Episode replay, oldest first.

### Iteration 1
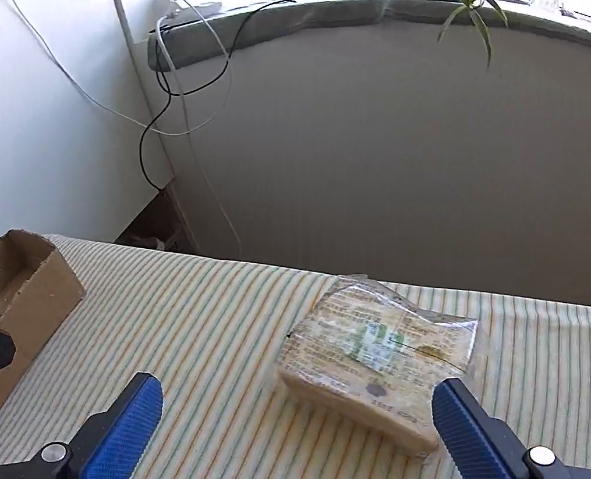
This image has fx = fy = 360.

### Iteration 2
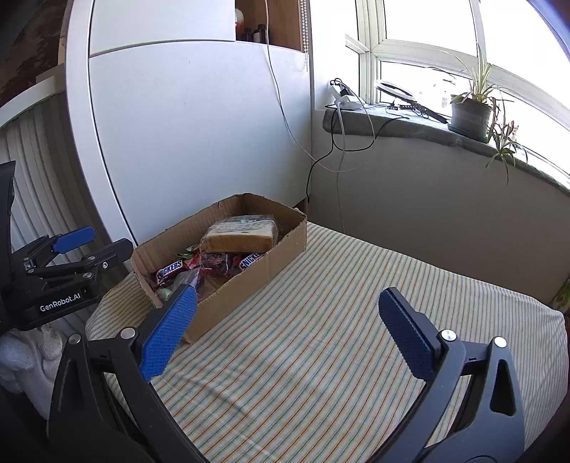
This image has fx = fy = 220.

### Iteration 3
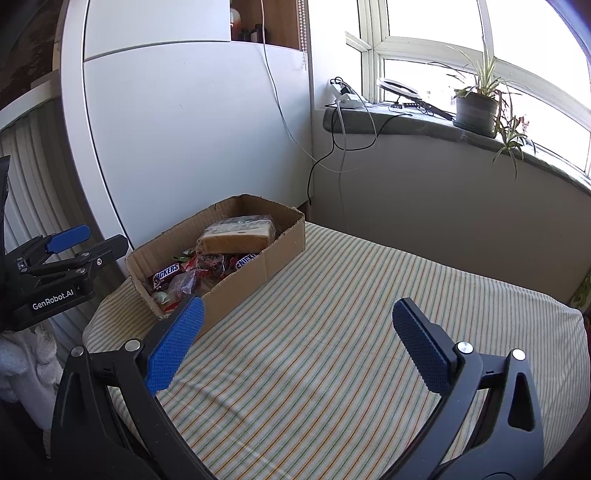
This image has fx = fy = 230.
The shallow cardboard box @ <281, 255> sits 0.33 m from the camera.
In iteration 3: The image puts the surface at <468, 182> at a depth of 0.48 m.
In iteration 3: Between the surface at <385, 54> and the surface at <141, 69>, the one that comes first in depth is the surface at <141, 69>.
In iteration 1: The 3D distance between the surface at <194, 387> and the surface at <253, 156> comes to 0.46 m.
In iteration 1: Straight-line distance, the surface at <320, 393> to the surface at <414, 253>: 0.50 m.
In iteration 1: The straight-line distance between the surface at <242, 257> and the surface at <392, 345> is 0.63 m.
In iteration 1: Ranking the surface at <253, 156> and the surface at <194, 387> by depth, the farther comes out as the surface at <253, 156>.
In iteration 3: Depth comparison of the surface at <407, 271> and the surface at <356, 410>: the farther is the surface at <407, 271>.
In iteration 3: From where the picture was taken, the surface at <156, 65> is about 0.25 m away.
